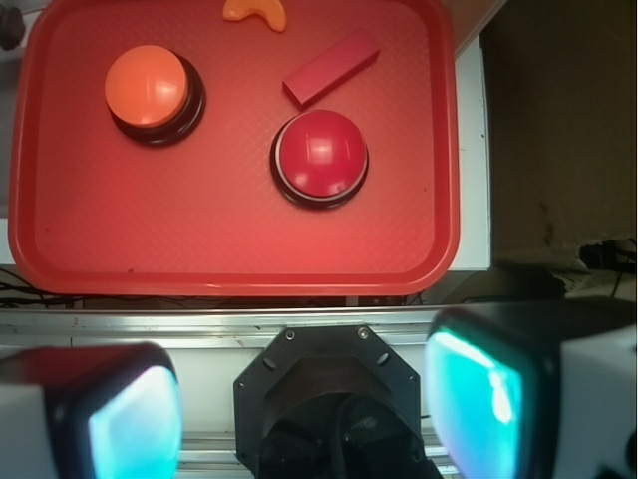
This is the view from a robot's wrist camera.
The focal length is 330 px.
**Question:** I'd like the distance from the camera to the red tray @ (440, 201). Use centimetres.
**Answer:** 29.8

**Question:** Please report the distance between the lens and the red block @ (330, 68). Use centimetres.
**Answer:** 29.0

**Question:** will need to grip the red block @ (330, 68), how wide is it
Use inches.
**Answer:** 1.2

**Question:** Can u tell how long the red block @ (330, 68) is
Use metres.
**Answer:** 0.093

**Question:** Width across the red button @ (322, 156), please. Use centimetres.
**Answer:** 7.9

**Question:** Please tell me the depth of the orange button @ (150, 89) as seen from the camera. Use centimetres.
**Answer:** 26.2

